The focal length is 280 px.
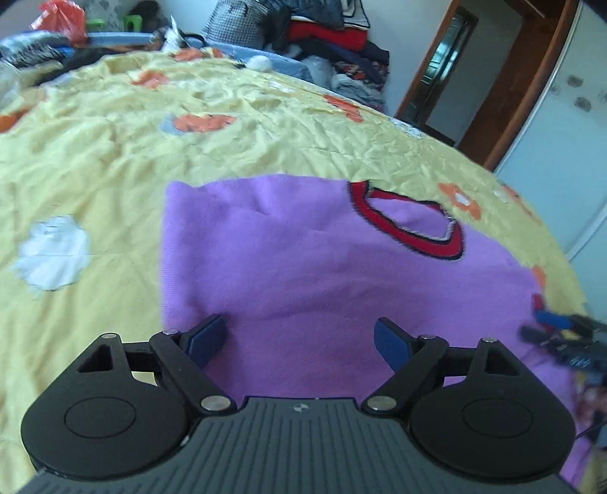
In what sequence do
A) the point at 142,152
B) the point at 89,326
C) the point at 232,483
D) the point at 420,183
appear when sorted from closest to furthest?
the point at 232,483 → the point at 89,326 → the point at 142,152 → the point at 420,183

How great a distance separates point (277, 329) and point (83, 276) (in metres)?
0.13

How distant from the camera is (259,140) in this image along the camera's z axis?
31.8 cm

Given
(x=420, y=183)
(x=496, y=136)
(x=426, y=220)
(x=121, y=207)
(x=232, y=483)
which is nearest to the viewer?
(x=232, y=483)

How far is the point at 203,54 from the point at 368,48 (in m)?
1.60

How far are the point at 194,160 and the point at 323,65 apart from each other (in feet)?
6.02

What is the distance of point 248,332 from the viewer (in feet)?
0.52

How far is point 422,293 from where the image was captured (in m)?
0.23

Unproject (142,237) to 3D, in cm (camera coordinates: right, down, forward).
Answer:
(-11.2, -1.2, 17.8)

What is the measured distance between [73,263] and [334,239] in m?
0.20

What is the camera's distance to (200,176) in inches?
9.43

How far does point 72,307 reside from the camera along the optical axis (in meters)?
0.13

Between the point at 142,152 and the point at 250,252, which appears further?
the point at 142,152

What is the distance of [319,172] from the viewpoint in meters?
0.32

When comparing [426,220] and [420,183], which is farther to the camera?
[420,183]

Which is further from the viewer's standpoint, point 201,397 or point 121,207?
point 121,207

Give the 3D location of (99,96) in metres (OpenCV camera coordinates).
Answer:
(-0.286, -0.225, 0.280)

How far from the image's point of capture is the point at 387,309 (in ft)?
0.67

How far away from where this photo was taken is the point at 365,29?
4.720ft

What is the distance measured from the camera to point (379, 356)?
6.83 inches

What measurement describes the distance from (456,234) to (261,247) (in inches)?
10.30

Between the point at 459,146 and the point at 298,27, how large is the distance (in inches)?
78.45

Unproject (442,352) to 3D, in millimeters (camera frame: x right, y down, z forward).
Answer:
(49, 34, 85)
